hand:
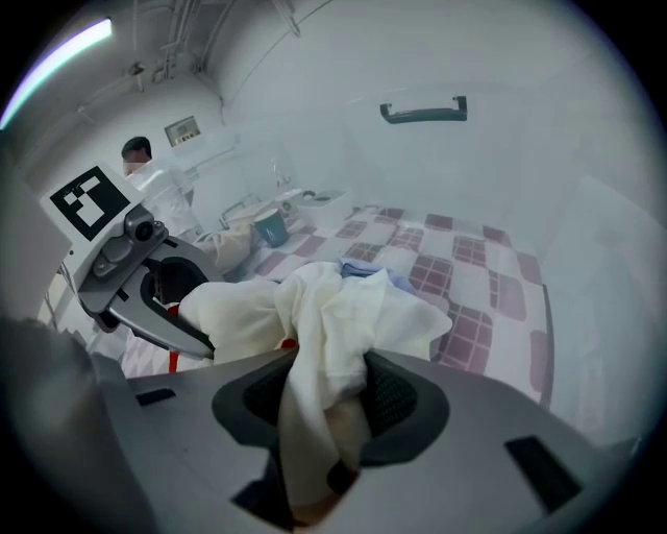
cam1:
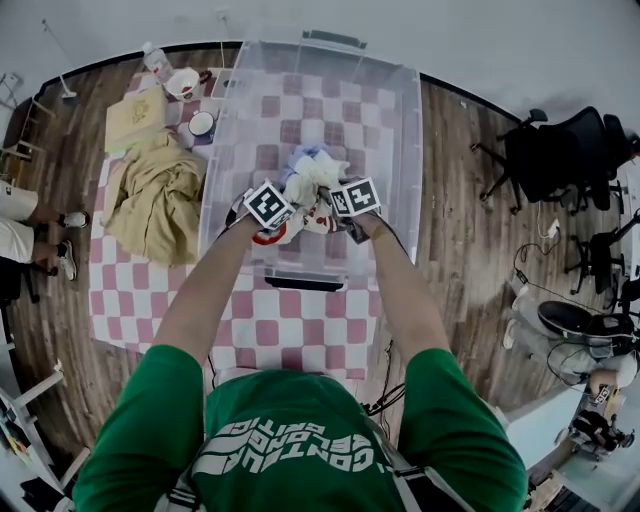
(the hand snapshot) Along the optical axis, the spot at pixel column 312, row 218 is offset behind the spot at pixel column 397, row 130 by 0.18 m.
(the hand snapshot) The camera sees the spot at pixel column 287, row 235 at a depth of 0.44 m.
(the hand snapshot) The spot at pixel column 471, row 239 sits 0.26 m from the camera.
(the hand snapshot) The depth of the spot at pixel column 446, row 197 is 0.30 m.
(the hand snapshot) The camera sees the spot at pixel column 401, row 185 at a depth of 0.35 m.
